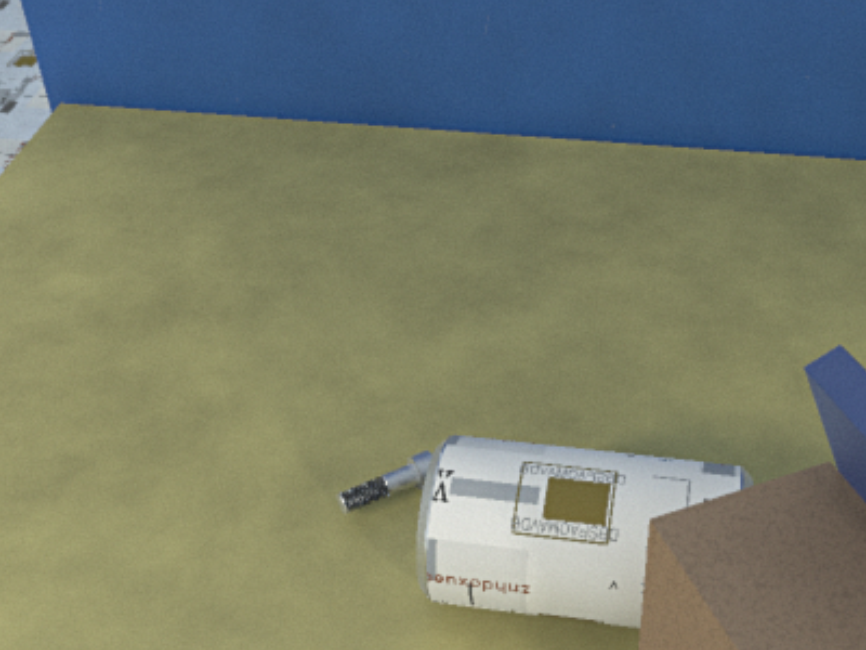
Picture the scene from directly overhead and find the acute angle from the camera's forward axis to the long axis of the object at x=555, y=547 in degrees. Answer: 75°
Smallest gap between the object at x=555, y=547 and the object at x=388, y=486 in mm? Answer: 23 mm
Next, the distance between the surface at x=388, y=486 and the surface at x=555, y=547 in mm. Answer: 110 mm
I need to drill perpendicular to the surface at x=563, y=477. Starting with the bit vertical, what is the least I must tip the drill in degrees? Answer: 4°
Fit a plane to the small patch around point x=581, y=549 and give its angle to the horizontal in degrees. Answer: 52°
